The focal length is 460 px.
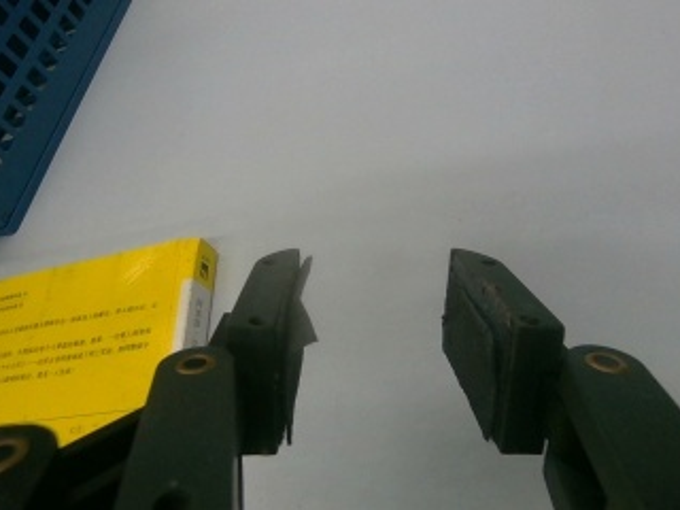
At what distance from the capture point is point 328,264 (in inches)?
7.16

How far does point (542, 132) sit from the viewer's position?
0.177 metres

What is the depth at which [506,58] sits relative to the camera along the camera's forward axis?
20.2 centimetres

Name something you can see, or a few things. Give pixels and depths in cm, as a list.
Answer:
- yellow book [43, 341]: 19.1 cm

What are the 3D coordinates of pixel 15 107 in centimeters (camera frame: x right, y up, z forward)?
(-20.0, 9.1, 28.1)

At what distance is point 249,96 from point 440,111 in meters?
0.111

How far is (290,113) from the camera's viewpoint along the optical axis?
0.234m

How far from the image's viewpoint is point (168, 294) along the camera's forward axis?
0.596ft

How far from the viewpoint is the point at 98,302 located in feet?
0.629

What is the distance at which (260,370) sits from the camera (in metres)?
0.074

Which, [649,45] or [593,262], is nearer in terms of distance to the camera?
[593,262]

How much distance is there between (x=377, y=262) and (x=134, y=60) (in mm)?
260

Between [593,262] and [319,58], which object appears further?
[319,58]

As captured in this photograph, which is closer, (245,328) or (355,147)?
(245,328)

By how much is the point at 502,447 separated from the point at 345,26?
0.788 feet

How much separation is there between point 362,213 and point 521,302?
0.381 feet

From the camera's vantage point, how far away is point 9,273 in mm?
256

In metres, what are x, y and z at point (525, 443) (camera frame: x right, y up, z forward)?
(0.030, -0.031, 0.075)
